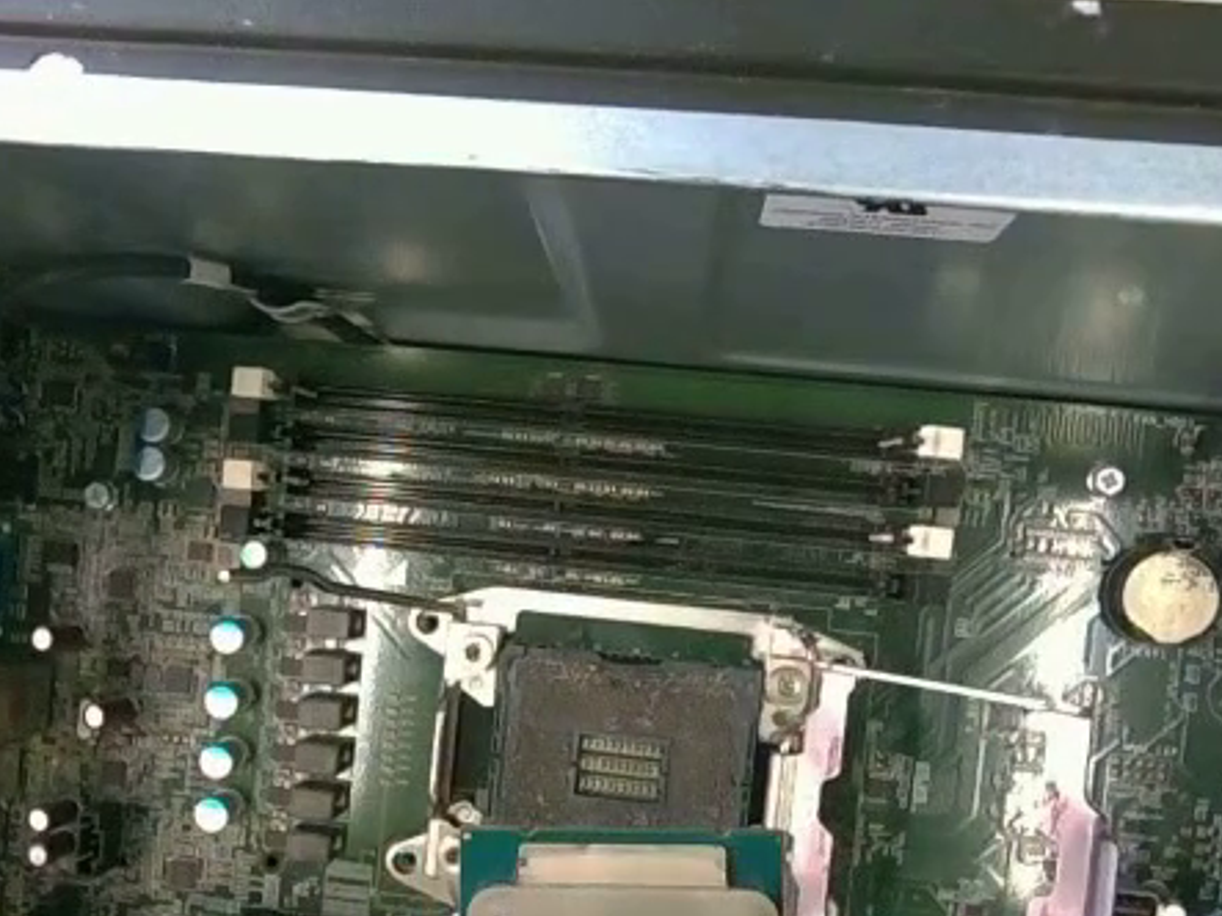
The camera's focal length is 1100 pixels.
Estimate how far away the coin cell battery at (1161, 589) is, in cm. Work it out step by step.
True size ≈ 2.2 cm
Edges: (1153, 643), (1169, 539)
Size in pixels = √((1169 − 1153)² + (643 − 539)²) = 105 px
Distance = focal length × true size / size in pixels = 1100 × 2.2 / 105 = 23.0 cm
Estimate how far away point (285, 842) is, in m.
0.257
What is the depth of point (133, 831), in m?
0.262
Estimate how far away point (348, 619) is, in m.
0.251
